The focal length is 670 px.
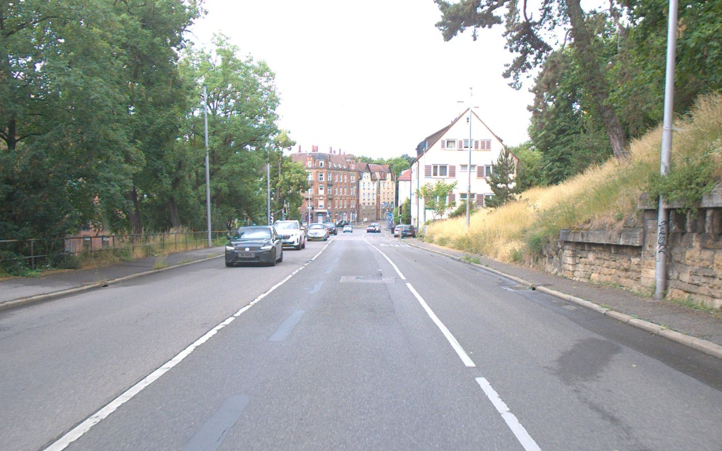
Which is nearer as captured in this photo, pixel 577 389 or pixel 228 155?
pixel 577 389

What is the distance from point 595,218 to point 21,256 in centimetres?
1529

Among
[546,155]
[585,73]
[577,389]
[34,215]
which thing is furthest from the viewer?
[546,155]

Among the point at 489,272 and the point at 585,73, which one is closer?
the point at 489,272

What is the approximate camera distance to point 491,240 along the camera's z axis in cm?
3210

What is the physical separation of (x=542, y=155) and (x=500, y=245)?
39124 millimetres

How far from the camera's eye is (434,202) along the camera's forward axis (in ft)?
213

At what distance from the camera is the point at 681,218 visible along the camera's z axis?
12.5 m

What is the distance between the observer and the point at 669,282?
12864 millimetres

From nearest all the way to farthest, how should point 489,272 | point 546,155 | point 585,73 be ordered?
point 489,272
point 585,73
point 546,155

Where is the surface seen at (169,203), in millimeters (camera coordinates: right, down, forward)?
(-10922, -1189, 38676)

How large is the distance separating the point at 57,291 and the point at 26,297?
1354 mm

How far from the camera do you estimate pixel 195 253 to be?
32.1 metres

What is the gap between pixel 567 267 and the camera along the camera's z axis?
18779 mm

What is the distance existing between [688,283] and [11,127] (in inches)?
774

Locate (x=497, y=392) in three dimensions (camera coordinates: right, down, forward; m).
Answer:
(1.27, 1.48, 6.23)

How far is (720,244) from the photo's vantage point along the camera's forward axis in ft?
37.0

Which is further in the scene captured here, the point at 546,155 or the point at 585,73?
the point at 546,155

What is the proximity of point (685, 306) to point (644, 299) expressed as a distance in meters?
1.09

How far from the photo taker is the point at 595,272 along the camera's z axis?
16871 millimetres

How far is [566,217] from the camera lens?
19530mm

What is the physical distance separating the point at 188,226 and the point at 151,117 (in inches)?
510

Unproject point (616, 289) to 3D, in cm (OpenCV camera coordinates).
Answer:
(563, 135, 1468)
